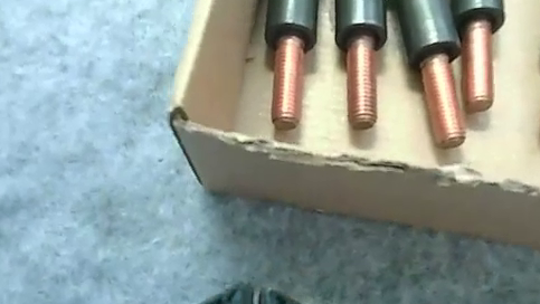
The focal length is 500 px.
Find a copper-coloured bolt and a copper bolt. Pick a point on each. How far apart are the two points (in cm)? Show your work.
Copper-coloured bolt: pixel (289, 81), depth ~ 16.4 cm
Copper bolt: pixel (437, 75), depth ~ 16.6 cm
Gap across the image ~ 4.9 cm
Depth gap = 16.6 - 16.4 = 0.2 cm
Total distance = sqrt(gap across the image**2 + depth gap**2) = sqrt(4.9**2 + 0.2**2) = 4.9 cm
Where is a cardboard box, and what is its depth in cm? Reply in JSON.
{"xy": [512, 187], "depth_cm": 11.2}
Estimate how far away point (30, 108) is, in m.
0.173
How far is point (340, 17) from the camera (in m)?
0.170
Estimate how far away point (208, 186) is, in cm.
16.0
